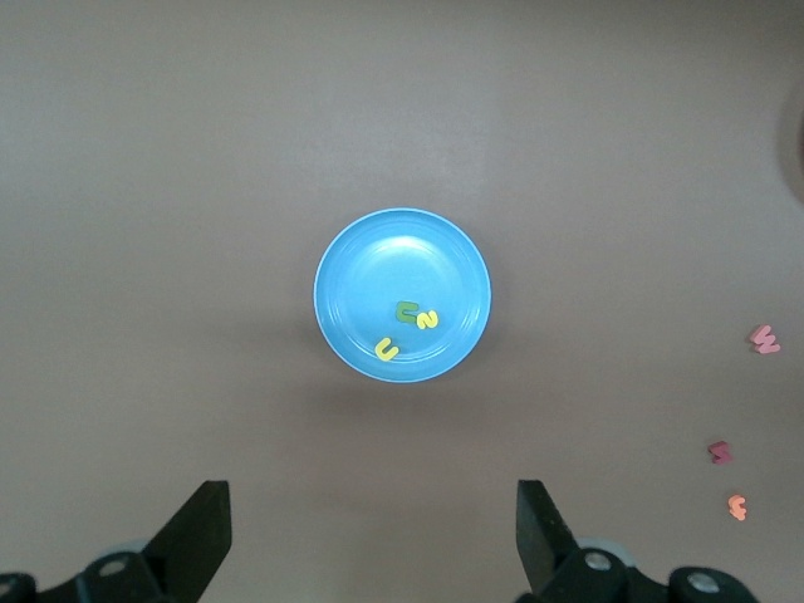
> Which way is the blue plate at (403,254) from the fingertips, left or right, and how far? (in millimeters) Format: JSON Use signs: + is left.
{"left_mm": -7}
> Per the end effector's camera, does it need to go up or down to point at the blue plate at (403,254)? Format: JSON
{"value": "up"}
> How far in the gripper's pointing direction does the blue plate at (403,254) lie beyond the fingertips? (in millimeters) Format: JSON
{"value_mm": 402}
